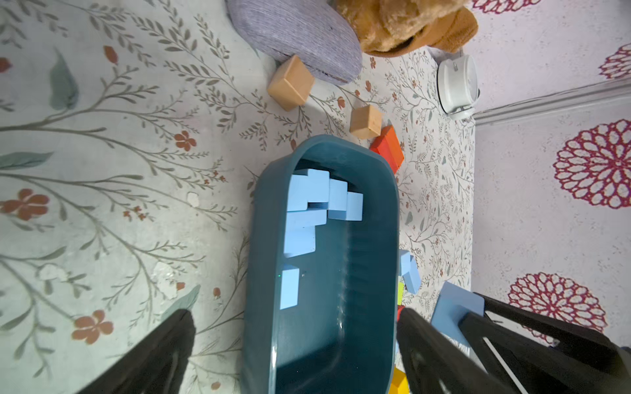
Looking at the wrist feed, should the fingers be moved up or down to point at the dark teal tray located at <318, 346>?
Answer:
Camera frame says down.
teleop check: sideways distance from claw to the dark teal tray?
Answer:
Roughly 21 mm right for the dark teal tray.
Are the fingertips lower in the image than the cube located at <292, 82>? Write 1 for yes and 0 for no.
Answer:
1.
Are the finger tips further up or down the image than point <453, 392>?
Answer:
The finger tips are further up in the image.
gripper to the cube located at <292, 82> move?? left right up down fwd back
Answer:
7 mm left, 83 mm up and 159 mm forward to get there.
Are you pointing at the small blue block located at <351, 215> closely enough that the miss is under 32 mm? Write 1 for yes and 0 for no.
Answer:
0
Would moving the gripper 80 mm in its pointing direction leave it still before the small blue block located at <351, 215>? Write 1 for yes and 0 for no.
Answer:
1
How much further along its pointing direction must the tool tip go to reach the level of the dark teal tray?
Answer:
84 mm in the pointing direction.
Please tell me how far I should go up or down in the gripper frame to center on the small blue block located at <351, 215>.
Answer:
In gripper coordinates, the vertical correction needed to align with the small blue block located at <351, 215> is 39 mm down.
